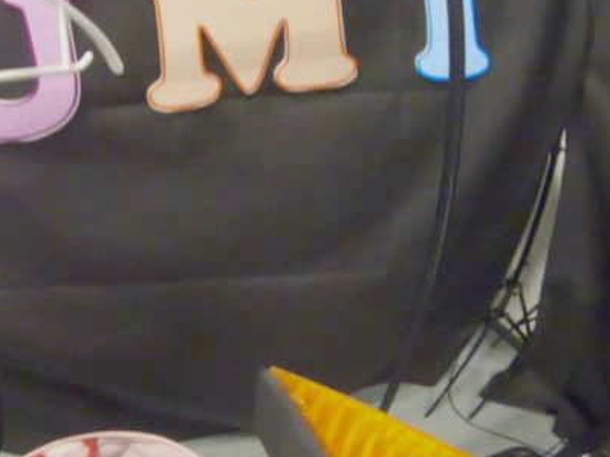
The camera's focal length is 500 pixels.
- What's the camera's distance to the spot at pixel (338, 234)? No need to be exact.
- Roughly 36 in.
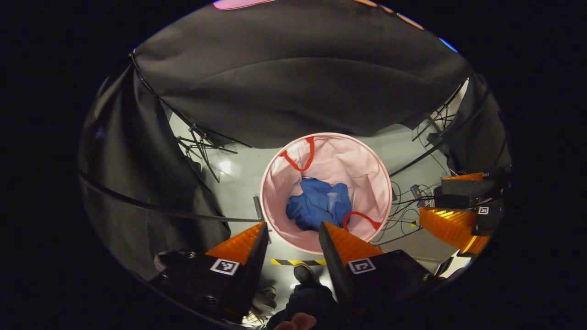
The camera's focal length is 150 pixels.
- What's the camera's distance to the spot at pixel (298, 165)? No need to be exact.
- Roughly 17 in.
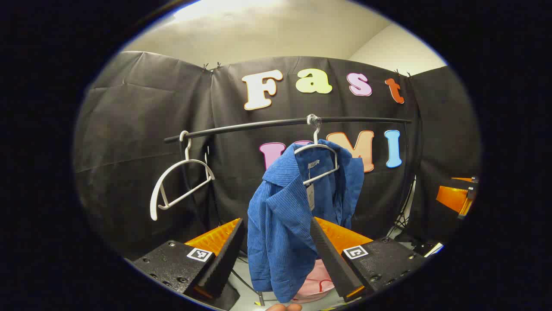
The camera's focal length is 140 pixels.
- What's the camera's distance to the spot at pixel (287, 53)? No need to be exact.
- Roughly 31 in.
